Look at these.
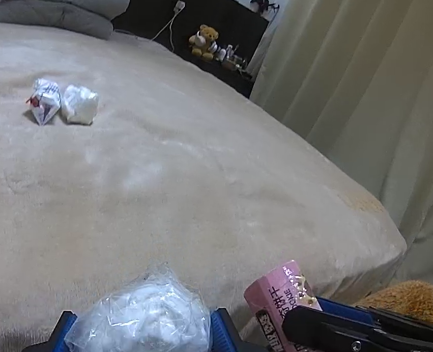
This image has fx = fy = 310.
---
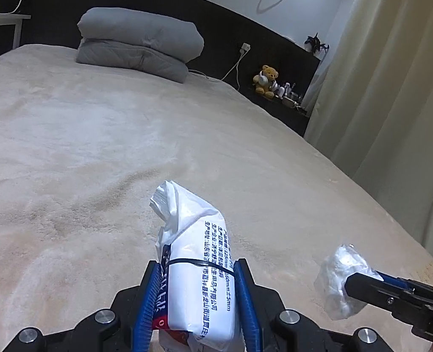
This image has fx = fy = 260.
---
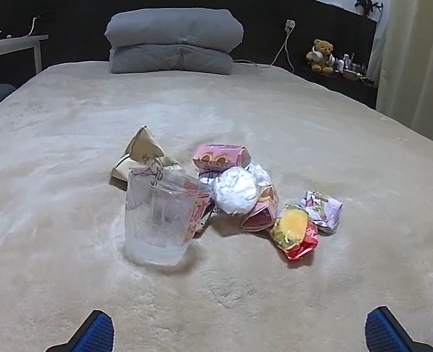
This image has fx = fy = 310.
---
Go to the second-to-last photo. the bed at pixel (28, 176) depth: 27.6 centimetres
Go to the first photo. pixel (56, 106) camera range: 33.5 centimetres
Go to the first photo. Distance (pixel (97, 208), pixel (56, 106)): 16.2 centimetres
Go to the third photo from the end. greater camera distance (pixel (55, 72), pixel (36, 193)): pixel (55, 72)
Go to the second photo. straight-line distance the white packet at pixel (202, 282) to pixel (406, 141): 157.7 centimetres
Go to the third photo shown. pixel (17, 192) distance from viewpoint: 35.8 centimetres
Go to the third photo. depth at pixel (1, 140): 53.1 centimetres
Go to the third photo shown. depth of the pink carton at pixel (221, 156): 37.6 centimetres
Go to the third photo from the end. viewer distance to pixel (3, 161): 23.1 centimetres
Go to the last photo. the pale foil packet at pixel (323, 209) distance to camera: 35.2 centimetres
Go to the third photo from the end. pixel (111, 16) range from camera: 144.5 centimetres
